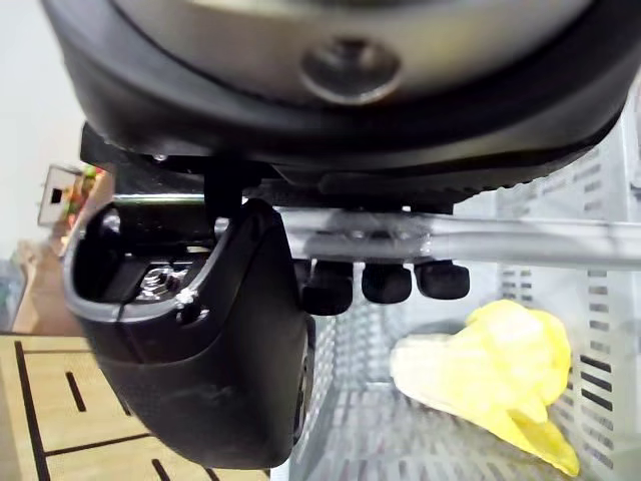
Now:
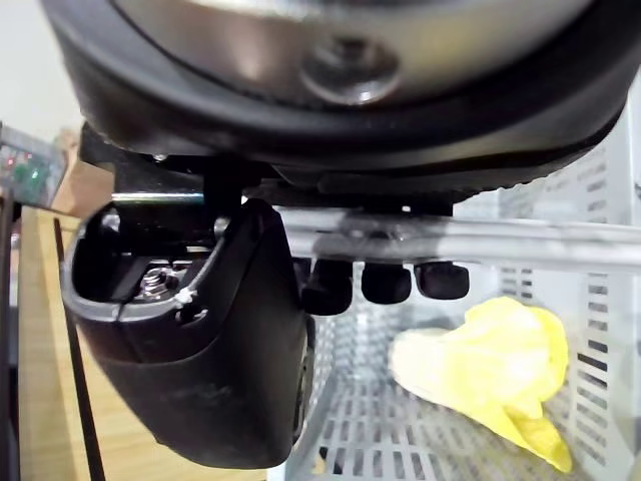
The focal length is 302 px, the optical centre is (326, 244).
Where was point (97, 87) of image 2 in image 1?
on the gripper
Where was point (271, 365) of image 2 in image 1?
on the gripper
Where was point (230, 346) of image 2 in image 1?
on the gripper
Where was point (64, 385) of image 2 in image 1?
out of view
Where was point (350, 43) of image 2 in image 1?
on the gripper
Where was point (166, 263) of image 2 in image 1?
on the gripper
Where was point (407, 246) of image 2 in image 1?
moved
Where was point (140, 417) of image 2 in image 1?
on the gripper
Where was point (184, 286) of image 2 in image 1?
on the gripper
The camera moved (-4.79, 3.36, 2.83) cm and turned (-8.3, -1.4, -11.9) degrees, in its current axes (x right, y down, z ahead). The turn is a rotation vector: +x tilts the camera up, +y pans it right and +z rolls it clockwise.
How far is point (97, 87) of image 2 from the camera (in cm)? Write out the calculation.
Same point in image 1: it moves with the camera, so can't triangulate
Depth by eye ≈ 4.8 cm
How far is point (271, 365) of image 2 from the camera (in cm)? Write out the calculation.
Same point in image 1: it moves with the camera, so can't triangulate
Depth by eye ≈ 7.3 cm
